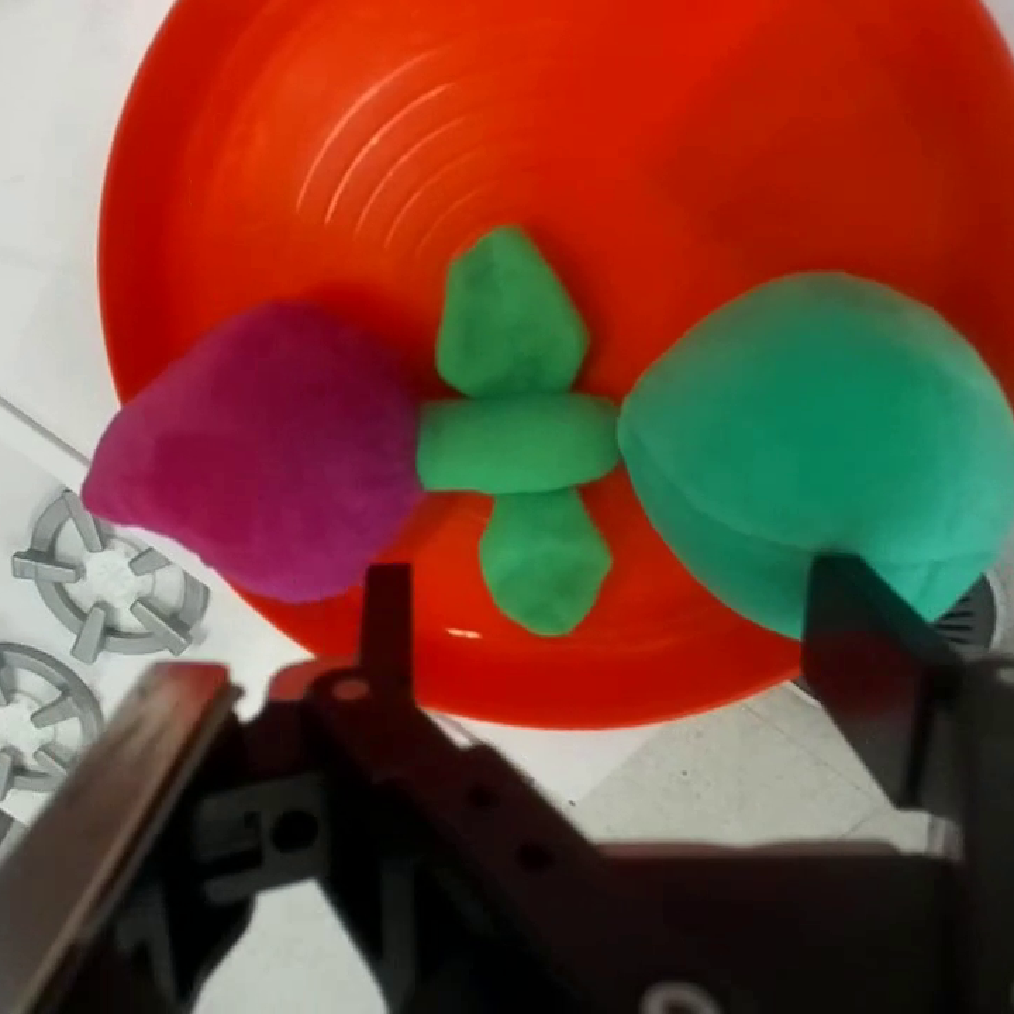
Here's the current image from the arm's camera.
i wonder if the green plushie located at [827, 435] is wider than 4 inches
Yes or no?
no

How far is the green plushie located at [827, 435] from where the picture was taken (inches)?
6.2 inches

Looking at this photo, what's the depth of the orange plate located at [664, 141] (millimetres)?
199 millimetres

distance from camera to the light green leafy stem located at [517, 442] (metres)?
0.208 metres

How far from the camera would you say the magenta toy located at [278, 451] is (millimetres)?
196 millimetres

